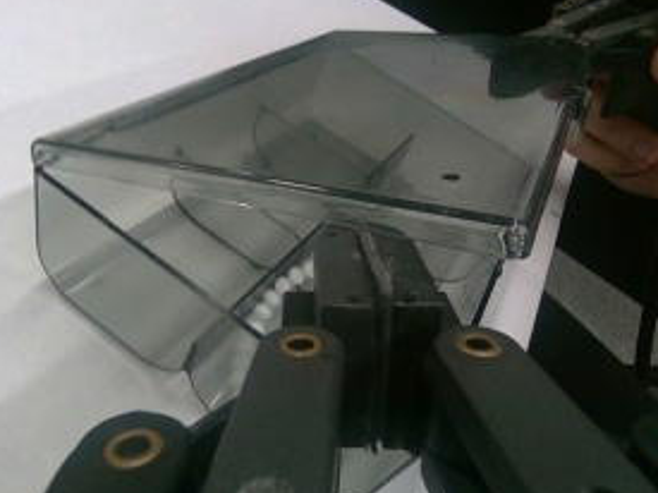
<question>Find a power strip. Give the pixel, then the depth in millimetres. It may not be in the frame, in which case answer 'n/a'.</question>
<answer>n/a</answer>
